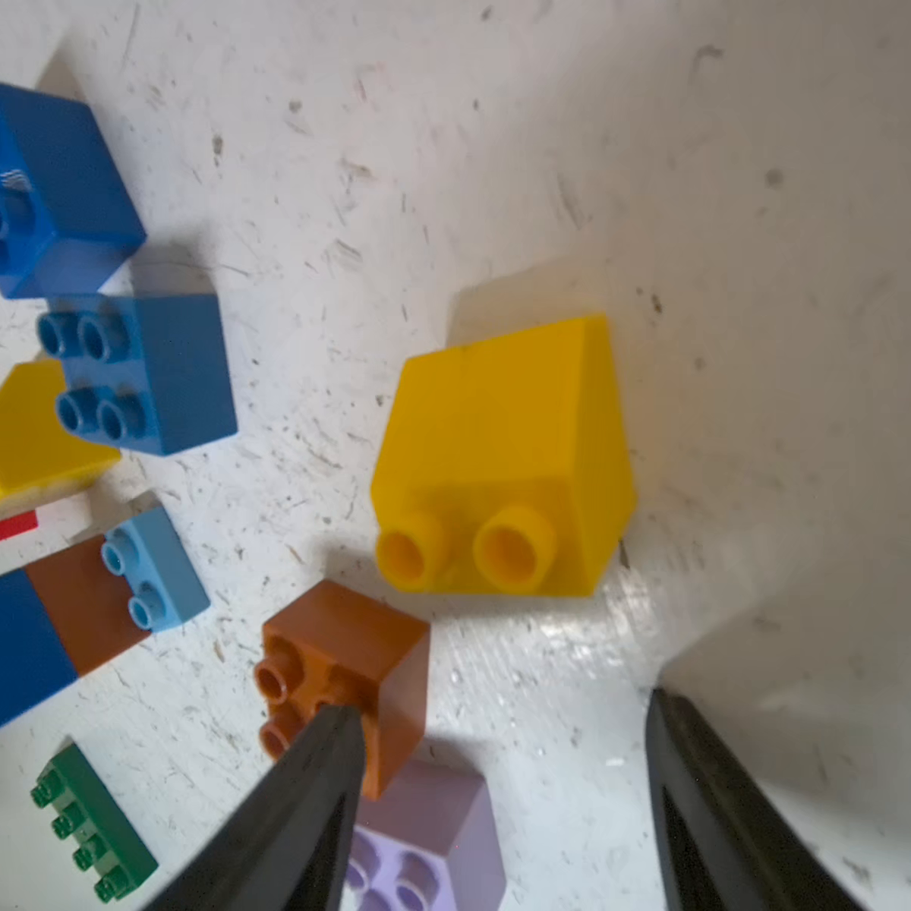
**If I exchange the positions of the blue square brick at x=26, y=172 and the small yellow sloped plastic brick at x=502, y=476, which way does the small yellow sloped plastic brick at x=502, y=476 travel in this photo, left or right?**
left

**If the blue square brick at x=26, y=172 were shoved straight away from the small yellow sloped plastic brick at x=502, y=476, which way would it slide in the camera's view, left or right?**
left

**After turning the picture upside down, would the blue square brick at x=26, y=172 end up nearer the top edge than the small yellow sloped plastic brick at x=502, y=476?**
no

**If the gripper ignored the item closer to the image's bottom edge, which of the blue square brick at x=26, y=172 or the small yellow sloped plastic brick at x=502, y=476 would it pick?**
the blue square brick

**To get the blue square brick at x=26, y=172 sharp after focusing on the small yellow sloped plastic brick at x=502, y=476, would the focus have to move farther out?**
yes

